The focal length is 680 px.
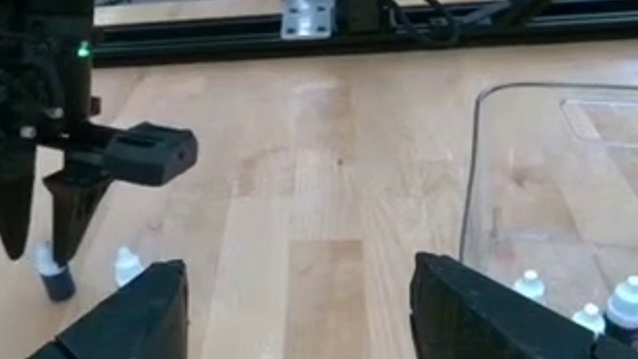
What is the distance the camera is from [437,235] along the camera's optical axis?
46.9 centimetres

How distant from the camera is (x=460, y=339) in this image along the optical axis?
0.09 metres

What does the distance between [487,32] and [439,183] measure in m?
0.24

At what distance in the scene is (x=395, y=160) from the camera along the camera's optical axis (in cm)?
54.3

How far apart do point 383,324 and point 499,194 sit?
151 millimetres

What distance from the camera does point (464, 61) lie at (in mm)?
670

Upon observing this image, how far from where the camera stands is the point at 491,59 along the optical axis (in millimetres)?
671

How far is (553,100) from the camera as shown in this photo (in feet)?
1.99

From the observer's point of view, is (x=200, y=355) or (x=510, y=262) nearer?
(x=200, y=355)

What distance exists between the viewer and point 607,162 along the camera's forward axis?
1.732 ft

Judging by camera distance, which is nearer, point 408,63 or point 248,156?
point 248,156

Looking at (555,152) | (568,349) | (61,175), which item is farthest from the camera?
(555,152)

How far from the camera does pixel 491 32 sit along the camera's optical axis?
68.6 cm

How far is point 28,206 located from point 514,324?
0.37m

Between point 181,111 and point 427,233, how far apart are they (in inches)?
10.76

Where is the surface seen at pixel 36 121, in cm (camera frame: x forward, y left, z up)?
(33.6, 14.8, 3.0)

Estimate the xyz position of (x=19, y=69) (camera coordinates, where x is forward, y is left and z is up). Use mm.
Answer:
(326, 153, 56)

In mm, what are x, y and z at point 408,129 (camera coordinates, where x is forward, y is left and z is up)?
(579, -73, 42)

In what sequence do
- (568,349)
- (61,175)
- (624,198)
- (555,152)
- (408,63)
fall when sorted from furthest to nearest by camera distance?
1. (408,63)
2. (555,152)
3. (624,198)
4. (61,175)
5. (568,349)

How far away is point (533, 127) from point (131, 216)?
0.33 m

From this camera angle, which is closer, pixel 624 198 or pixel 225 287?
pixel 225 287

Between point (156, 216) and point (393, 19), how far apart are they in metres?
0.34

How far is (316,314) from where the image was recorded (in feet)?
1.36
